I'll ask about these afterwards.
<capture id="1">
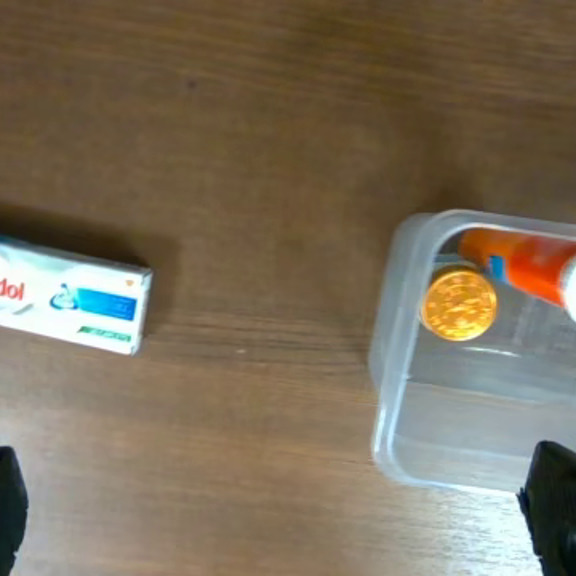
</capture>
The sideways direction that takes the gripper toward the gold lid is right.
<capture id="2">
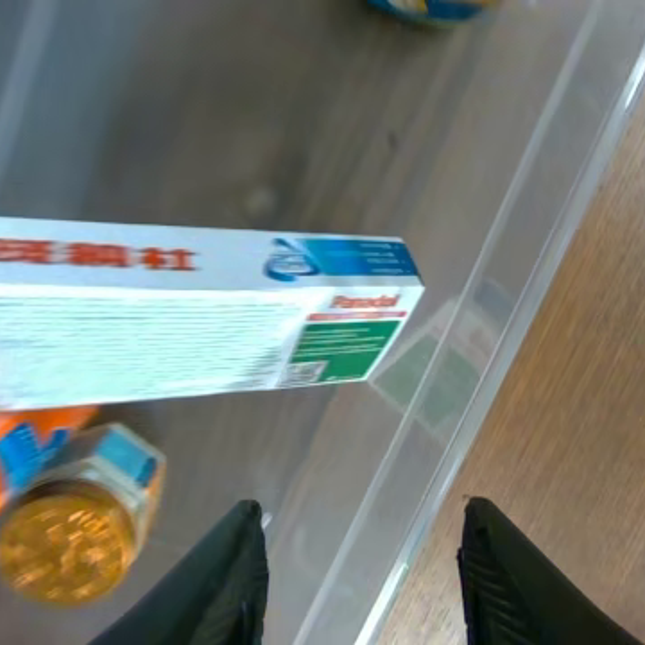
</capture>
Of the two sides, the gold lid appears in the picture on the left.
